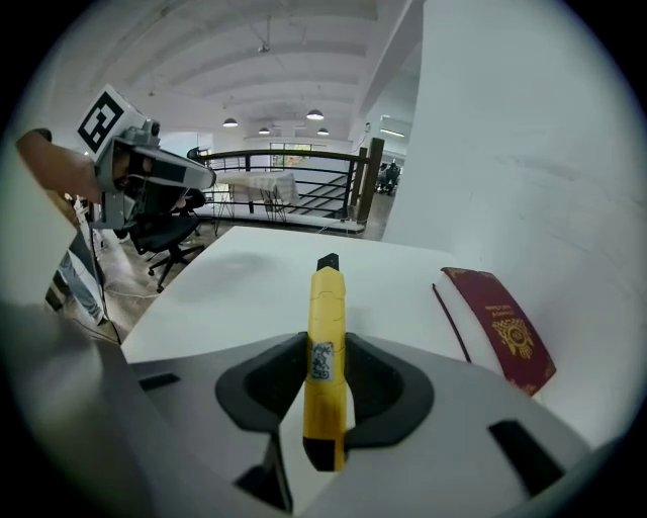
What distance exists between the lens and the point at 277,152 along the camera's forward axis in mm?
1669

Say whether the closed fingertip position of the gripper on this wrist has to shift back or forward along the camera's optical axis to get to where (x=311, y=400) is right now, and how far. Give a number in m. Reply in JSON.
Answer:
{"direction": "back", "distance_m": 0.022}

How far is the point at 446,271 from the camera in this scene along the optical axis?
0.216m

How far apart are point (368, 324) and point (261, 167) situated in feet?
7.682

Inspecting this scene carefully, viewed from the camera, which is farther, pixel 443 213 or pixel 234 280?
pixel 443 213

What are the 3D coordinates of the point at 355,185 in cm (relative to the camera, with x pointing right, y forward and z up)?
(61.0, 301.5, 153.8)

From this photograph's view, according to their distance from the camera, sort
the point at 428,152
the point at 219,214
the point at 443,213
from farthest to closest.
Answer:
the point at 219,214, the point at 428,152, the point at 443,213

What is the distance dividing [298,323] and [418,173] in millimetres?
745

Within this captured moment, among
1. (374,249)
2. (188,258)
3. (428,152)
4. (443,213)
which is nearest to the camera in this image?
(374,249)

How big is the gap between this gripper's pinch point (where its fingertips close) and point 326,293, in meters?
0.028

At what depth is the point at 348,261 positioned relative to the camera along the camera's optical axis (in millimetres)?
293

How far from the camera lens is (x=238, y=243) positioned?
0.997 ft

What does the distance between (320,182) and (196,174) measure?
223.9cm

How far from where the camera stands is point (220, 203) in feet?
6.717

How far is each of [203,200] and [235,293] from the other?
207.8cm

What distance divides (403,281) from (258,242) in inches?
11.98

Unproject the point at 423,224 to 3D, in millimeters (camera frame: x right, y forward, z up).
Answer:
(376, 531, 134)

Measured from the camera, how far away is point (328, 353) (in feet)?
0.318

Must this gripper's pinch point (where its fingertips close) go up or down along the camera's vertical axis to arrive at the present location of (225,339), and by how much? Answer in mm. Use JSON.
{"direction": "down", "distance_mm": 38}

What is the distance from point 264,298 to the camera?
19.9cm

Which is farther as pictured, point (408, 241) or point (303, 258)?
point (408, 241)

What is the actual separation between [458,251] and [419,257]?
14.2 cm

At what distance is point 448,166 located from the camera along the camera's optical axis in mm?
375

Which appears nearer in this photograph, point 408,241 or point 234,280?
point 234,280

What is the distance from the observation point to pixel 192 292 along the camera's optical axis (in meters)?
0.183

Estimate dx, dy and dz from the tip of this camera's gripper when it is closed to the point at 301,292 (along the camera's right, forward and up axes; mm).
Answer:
(-29, 111, 3)

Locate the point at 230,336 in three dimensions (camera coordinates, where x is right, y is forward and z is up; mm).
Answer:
(-109, 147, -89)
